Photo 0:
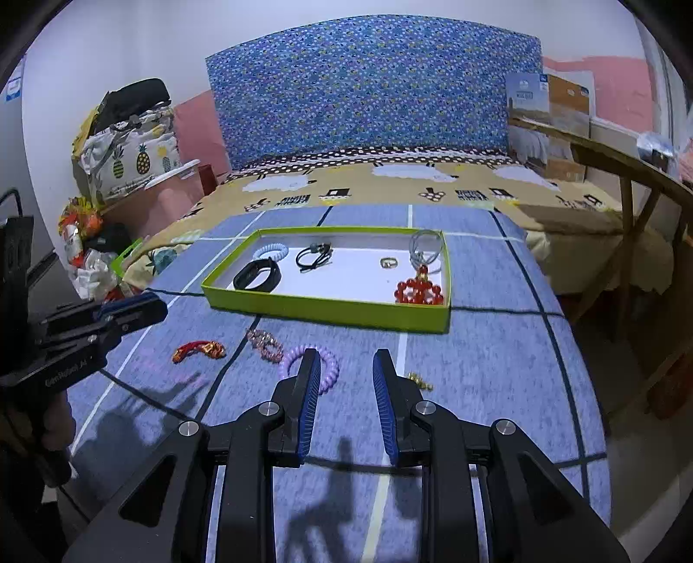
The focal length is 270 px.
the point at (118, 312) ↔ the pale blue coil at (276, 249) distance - 285 millimeters
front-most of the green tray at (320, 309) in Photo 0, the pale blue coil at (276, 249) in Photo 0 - The green tray
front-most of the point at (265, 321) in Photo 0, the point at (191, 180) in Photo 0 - The point at (265, 321) in Photo 0
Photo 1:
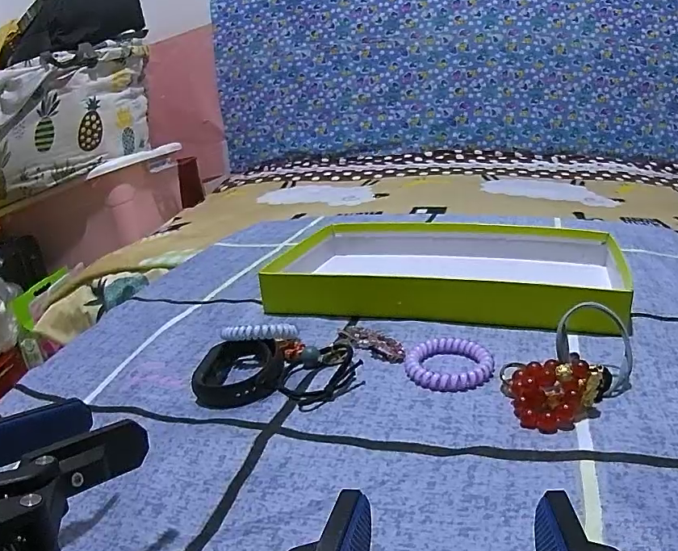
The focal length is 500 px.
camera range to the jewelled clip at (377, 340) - 322 millimeters
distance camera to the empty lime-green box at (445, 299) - 336 millimeters
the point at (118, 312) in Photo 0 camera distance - 132 millimeters
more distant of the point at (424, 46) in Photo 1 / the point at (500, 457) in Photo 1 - The point at (424, 46) in Photo 1
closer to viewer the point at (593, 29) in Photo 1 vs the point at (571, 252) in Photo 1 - The point at (571, 252) in Photo 1
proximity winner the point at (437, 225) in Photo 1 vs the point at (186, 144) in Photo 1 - The point at (437, 225) in Photo 1
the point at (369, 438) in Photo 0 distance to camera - 167 millimeters
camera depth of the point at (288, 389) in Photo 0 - 92 millimeters
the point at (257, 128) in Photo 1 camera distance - 1726 millimeters
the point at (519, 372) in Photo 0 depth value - 185 millimeters
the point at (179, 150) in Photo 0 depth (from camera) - 1019 millimeters
